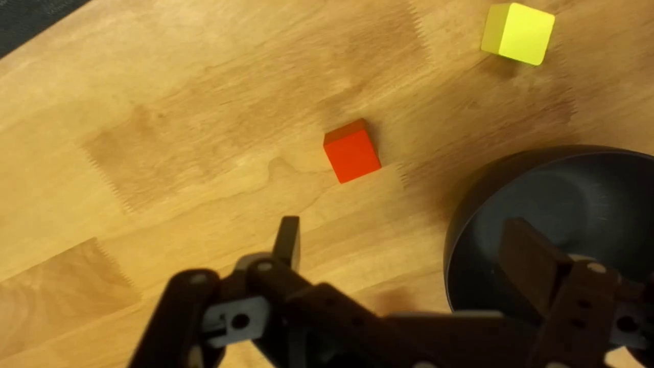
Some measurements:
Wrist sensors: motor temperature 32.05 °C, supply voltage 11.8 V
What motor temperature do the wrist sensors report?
The motor temperature is 32.05 °C.
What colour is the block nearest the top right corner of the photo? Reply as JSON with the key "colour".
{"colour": "yellow"}
What's the actual width across the orange cube near (352, 156)?
3.3 cm
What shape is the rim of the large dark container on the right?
The rim of the dark container is round.
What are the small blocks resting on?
A wooden surface
What distance is the bowl near (552, 193) from the camera at?
29.8 cm
